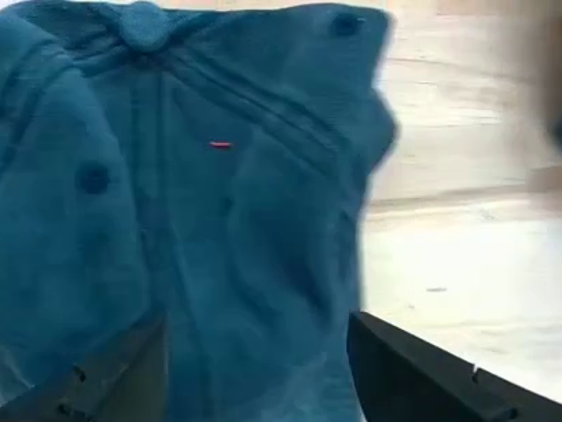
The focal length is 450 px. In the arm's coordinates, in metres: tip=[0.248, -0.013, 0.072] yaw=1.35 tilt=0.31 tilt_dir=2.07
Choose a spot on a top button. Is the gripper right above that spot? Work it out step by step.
Top button: pixel (144, 25)
Where the gripper would land: (211, 279)
Gap right in the image: about -0.022 m
Gap up in the image: about 0.091 m
Image right, in the arm's axes = (cos(yaw), sin(yaw)) = (cos(1.35), sin(1.35)) = (0.219, 0.976)
Image up, in the arm's axes = (-sin(yaw), cos(yaw)) = (-0.976, 0.219)
Move = gap right * image right + gap up * image up = -0.022 * (0.219, 0.976) + 0.091 * (-0.976, 0.219) = (-0.094, -0.002) m
Target = tip + move = (0.248, -0.013) + (-0.094, -0.002) = (0.154, -0.015) m
Distance to move = sqrt((-0.094)^2 + (-0.002)^2) = 0.094 m
Lined up (within 0.02 m)? 0.094 >= 0.02, so no
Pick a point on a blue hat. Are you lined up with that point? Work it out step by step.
Blue hat: pixel (102, 160)
Where the gripper would land: (211, 279)
Gap right in the image: about -0.038 m
Gap up in the image: about 0.044 m
Image right, in the arm's axes = (cos(yaw), sin(yaw)) = (cos(1.35), sin(1.35)) = (0.219, 0.976)
Image up, in the arm's axes = (-sin(yaw), cos(yaw)) = (-0.976, 0.219)
Move = gap right * image right + gap up * image up = -0.038 * (0.219, 0.976) + 0.044 * (-0.976, 0.219) = (-0.051, -0.027) m
Target = tip + move = (0.248, -0.013) + (-0.051, -0.027) = (0.197, -0.040) m
Distance to move = sqrt((-0.051)^2 + (-0.027)^2) = 0.058 m
Lined up (within 0.02 m)? 0.058 >= 0.02, so no
